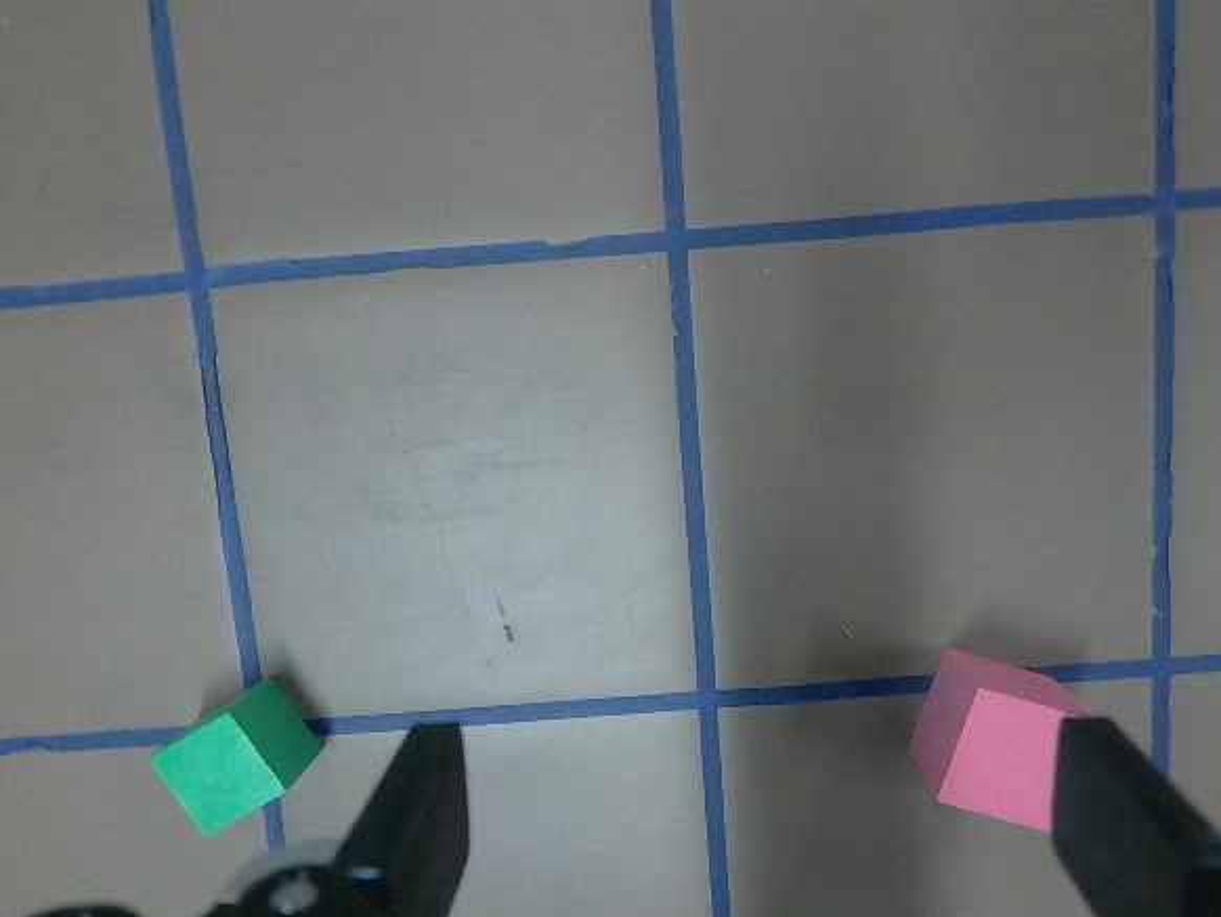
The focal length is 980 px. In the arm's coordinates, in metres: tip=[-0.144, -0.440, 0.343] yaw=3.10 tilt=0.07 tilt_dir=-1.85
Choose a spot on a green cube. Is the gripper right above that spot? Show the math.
Green cube: pixel (254, 745)
Where the gripper would land: (716, 483)
Offset right in the picture ≈ -0.224 m
Offset up in the picture ≈ -0.116 m
Picture right, in the arm's axes = (cos(yaw), sin(yaw)) = (cos(3.10), sin(3.10)) = (-0.999, 0.042)
Picture up, in the arm's axes = (-sin(yaw), cos(yaw)) = (-0.042, -0.999)
Move = offset right · picture right + offset up · picture up = -0.224 · (-0.999, 0.042) + (-0.116) · (-0.042, -0.999) = (0.229, 0.106) m
New position = tip + move = (-0.144, -0.440) + (0.229, 0.106) = (0.085, -0.334) m
Distance to move = √(0.229² + 0.106²) = 0.252 m
Lined up (within 0.02 m)? 0.252 ≥ 0.02, so no
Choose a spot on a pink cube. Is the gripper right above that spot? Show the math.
Pink cube: pixel (987, 735)
Where the gripper would land: (716, 483)
Offset right in the picture ≈ 0.123 m
Offset up in the picture ≈ -0.113 m
Picture right, in the arm's axes = (cos(yaw), sin(yaw)) = (cos(3.10), sin(3.10)) = (-0.999, 0.042)
Picture up, in the arm's axes = (-sin(yaw), cos(yaw)) = (-0.042, -0.999)
Move = offset right · picture right + offset up · picture up = 0.123 · (-0.999, 0.042) + (-0.113) · (-0.042, -0.999) = (-0.118, 0.118) m
New position = tip + move = (-0.144, -0.440) + (-0.118, 0.118) = (-0.262, -0.322) m
Distance to move = √((-0.118)² + 0.118²) = 0.167 m
Lined up (within 0.02 m)? 0.167 ≥ 0.02, so no
